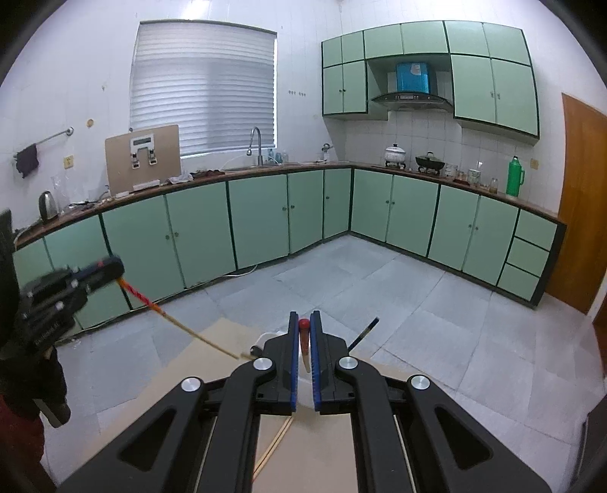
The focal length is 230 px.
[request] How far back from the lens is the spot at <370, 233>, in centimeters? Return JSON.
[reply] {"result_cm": 244.9}
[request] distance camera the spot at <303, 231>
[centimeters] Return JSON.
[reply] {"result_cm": 212.5}
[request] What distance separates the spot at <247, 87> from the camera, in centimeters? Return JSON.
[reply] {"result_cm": 178.0}
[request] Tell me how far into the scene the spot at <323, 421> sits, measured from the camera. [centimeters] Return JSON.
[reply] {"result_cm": 36.0}
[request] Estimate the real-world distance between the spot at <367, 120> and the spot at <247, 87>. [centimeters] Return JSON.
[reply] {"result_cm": 152.7}
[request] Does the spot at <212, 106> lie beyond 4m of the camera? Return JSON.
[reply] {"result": false}
